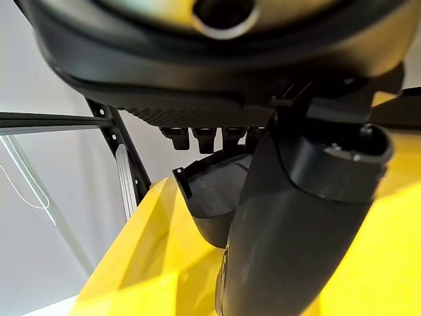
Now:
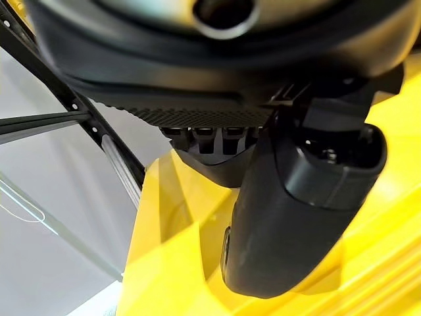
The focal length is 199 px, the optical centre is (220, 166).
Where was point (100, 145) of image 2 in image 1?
[114, 152]
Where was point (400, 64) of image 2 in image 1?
on the gripper
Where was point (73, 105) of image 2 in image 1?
[100, 110]
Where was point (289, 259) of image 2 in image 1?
on the gripper
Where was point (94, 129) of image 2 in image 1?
[114, 136]
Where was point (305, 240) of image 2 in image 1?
on the gripper
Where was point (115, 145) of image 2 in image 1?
[128, 156]
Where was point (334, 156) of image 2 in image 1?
on the gripper
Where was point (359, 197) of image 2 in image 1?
on the gripper
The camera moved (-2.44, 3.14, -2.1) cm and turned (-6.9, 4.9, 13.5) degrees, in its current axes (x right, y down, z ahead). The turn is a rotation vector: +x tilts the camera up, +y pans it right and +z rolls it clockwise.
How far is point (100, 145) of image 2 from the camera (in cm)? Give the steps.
Same point in image 1: (114, 152)
Lens distortion: small
Without the rotation = (114, 152) rotated by (6.9, -4.9, -13.5) degrees = (87, 155)
Shift in x = 87 - 100 = -13 px
Pixels from centre = 87 - 220 = -133 px
Depth = (focal length * move right - pixels from centre * move ahead) / shift = (199 * (-2.44) - (-133) * (-2.1)) / (-13) = (-485.56 - 279.3) / (-13) = -764.86 / (-13) = 58.8 cm
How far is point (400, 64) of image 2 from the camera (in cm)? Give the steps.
Same point in image 1: it moves with the camera, so can't triangulate
Depth ~ 5.2 cm
